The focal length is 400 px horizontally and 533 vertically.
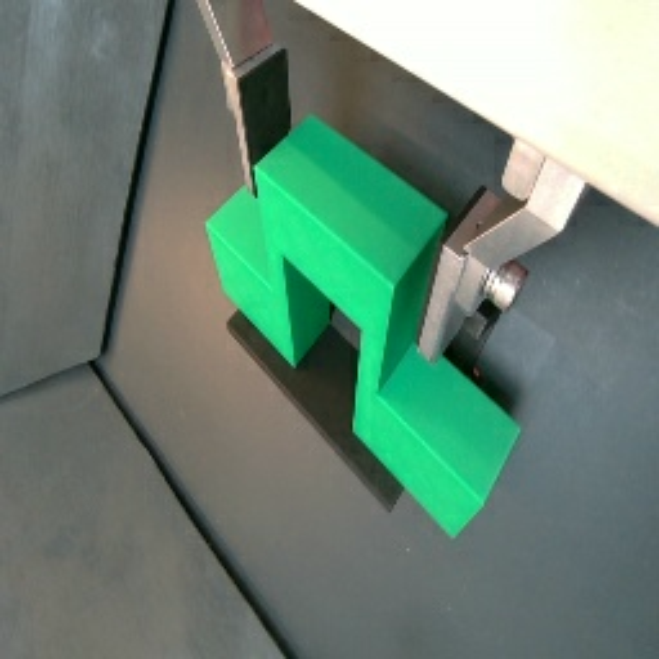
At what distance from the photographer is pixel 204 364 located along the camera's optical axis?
0.998ft

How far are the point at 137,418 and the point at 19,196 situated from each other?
0.16 m

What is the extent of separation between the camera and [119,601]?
302 mm

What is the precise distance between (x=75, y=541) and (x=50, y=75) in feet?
0.87

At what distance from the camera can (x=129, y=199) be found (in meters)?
0.34

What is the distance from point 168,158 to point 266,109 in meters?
0.18

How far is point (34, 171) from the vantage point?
0.30 meters

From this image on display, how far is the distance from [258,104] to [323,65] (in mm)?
100

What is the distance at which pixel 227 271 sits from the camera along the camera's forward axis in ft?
0.72

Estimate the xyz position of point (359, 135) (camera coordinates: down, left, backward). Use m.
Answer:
(-0.080, -0.020, -0.219)

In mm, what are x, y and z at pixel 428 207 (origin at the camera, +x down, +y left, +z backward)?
(-30, -35, -132)

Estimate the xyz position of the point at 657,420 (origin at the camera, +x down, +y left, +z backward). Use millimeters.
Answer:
(28, -138, -164)

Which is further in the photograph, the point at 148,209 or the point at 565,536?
the point at 148,209

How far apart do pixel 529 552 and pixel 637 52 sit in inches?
7.50

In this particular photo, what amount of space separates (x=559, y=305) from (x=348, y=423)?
107mm

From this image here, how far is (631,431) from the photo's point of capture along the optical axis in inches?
6.64

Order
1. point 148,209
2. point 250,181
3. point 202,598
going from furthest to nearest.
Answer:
point 148,209 > point 202,598 > point 250,181

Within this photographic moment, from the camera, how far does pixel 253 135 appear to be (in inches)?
5.79

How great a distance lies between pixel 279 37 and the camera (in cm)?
23.9

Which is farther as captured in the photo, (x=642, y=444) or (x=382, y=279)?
(x=642, y=444)

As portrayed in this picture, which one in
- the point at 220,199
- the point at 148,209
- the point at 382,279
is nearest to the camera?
the point at 382,279

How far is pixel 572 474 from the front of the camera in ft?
0.60
